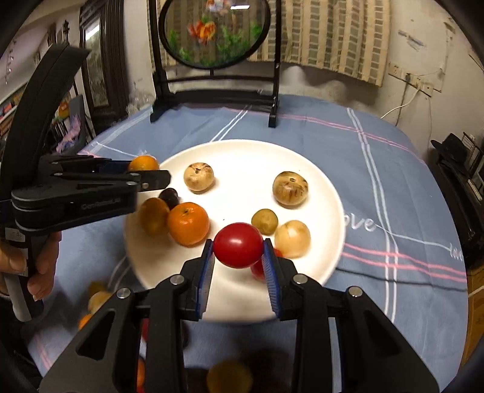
Dragging both straight at the camera, does the round glossy red tomato-like fruit at (237,245) reach it after the larger orange mandarin at (189,223)?
No
To touch the round glossy red tomato-like fruit at (237,245), would the camera have to travel farther than the larger orange mandarin at (189,223) is from it?
No
